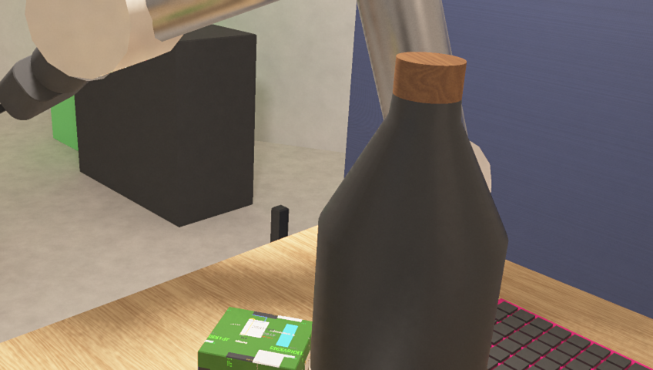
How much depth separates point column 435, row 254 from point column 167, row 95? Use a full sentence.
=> Point column 167, row 95 sits deeper in the scene than point column 435, row 254, by 1.91 meters.
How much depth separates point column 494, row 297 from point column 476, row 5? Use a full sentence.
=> Point column 476, row 5 sits deeper in the scene than point column 494, row 297, by 1.06 meters.
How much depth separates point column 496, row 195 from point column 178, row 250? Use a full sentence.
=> Point column 178, row 250 sits deeper in the scene than point column 496, row 195, by 0.74 meters.
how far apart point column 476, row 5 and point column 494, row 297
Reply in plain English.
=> Straight-line distance, point column 476, row 5 to point column 494, row 297: 1.16 meters.
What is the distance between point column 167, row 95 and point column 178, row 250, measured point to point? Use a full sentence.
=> The straight-line distance between point column 167, row 95 and point column 178, row 250 is 0.49 meters.
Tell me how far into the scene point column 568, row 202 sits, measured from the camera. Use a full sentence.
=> From where the picture was taken, point column 568, row 202 is about 1.32 meters away.
